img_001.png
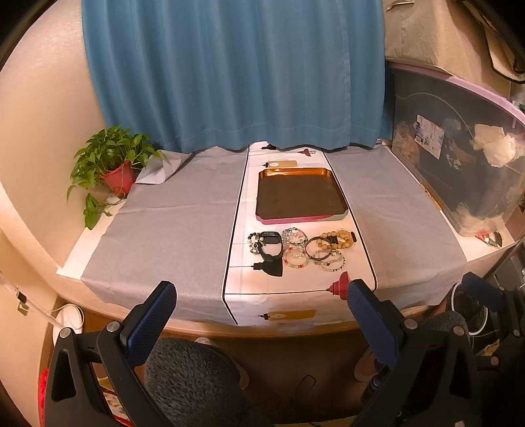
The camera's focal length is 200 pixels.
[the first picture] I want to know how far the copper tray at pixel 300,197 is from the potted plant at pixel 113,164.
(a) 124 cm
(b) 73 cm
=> b
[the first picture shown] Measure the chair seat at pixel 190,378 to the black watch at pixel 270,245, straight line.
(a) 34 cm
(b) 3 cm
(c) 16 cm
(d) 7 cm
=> a
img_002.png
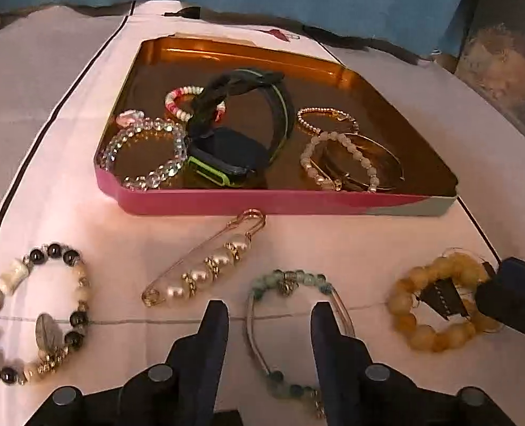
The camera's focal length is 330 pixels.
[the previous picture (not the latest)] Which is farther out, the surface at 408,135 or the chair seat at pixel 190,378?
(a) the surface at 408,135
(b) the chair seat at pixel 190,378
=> a
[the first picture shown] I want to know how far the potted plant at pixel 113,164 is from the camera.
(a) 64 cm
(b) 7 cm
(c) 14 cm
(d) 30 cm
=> a
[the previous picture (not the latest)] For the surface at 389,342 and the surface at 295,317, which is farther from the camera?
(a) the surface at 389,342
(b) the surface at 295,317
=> b
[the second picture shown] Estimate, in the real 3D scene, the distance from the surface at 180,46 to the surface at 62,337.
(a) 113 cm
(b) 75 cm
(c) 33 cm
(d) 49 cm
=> c
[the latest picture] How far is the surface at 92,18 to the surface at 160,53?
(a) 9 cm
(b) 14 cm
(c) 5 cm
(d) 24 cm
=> d
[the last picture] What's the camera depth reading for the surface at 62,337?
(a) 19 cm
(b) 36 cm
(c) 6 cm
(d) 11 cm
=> d
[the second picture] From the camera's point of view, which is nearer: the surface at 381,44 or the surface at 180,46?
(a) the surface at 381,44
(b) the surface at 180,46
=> b
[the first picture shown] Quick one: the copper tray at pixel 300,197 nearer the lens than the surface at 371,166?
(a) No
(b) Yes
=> b
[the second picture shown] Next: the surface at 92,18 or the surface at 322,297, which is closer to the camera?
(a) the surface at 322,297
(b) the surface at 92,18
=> a
